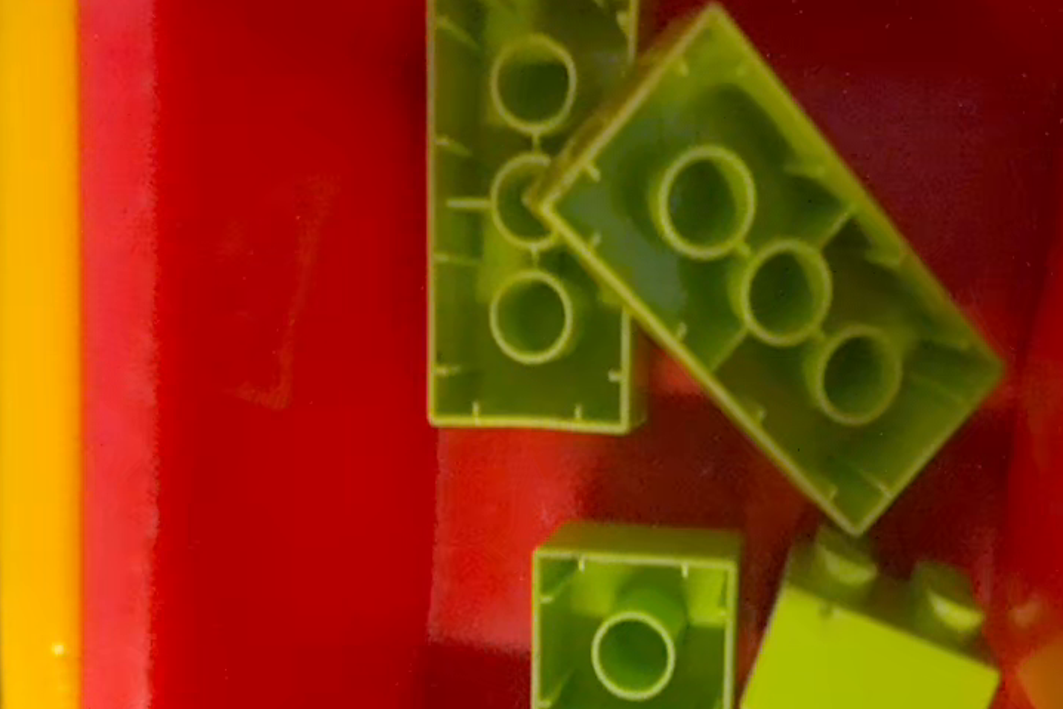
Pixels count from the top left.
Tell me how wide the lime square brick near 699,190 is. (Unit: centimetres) Approximately 3.2 centimetres.
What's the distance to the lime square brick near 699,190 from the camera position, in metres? Approximately 0.130 metres.
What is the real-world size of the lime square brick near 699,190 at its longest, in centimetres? Approximately 6.2 centimetres.
